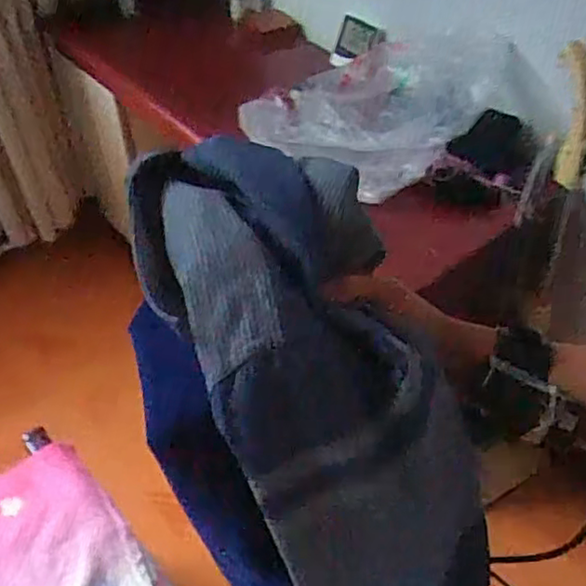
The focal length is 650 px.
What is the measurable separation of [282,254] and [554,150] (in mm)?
717

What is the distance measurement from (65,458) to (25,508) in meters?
0.089

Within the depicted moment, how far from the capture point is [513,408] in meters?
0.426

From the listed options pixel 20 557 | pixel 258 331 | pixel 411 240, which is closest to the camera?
pixel 258 331

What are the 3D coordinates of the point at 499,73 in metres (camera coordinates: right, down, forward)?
(0.337, -0.359, 1.071)

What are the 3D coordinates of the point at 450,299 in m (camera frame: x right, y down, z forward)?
(0.263, 0.012, 1.094)

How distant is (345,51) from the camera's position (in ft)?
4.369

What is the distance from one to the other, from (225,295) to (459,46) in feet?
2.969

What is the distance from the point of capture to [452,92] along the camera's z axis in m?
1.085

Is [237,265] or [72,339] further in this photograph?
[72,339]

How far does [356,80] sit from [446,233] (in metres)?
0.330

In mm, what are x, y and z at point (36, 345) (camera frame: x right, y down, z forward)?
(-703, 144, 1770)

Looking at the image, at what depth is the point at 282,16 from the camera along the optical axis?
1.447 m

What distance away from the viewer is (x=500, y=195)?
107.6 cm

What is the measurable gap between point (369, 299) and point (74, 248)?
4.912ft

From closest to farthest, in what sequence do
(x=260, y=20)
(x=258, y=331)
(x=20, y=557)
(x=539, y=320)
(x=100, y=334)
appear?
(x=258, y=331) < (x=20, y=557) < (x=539, y=320) < (x=260, y=20) < (x=100, y=334)

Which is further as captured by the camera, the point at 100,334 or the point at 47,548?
the point at 100,334

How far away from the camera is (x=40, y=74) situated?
1422mm

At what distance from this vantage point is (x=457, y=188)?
3.522ft

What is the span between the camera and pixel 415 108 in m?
1.124

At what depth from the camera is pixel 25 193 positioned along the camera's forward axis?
1668 millimetres

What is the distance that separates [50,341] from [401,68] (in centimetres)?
117.9
